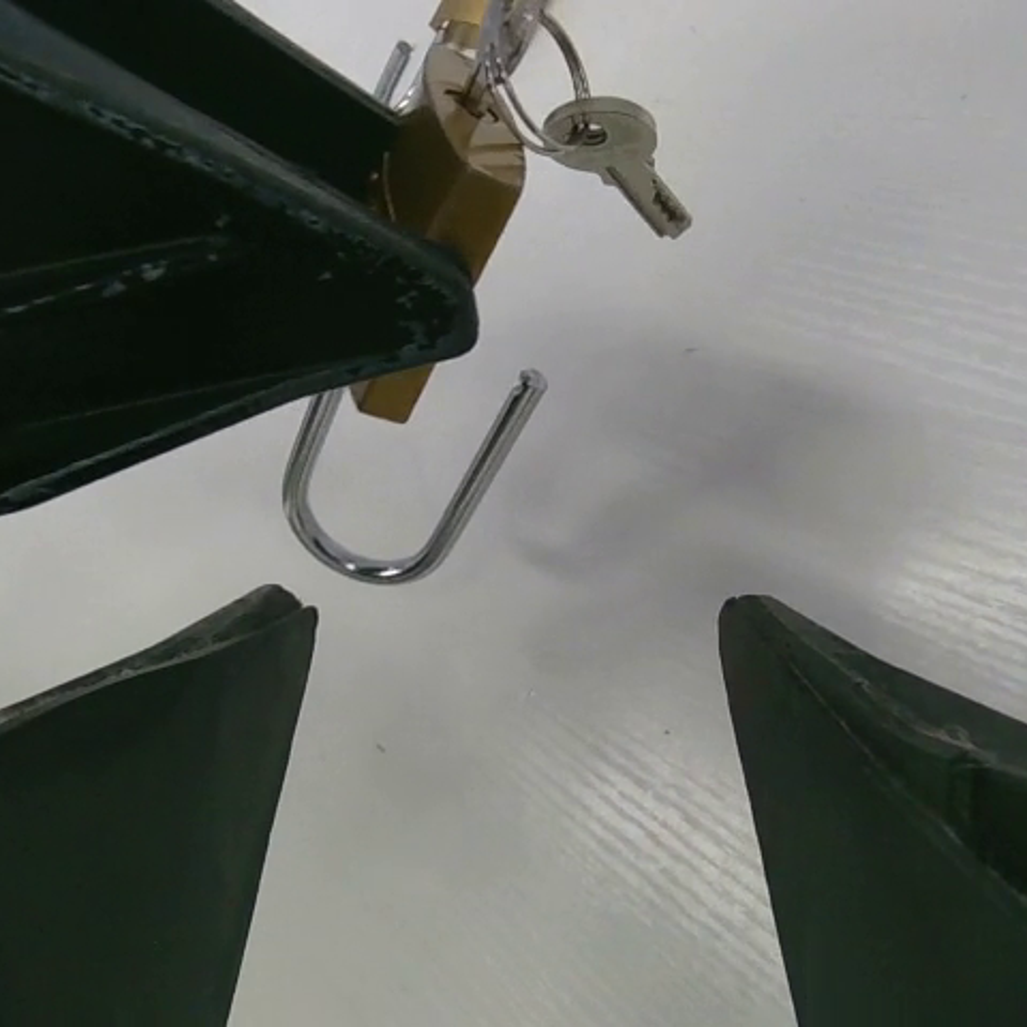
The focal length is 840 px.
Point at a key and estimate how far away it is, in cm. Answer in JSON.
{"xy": [608, 138], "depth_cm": 13.3}
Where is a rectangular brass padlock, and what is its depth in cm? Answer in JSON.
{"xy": [452, 180], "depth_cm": 11.4}
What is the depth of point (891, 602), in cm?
20.2
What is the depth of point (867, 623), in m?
0.204
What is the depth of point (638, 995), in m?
0.212
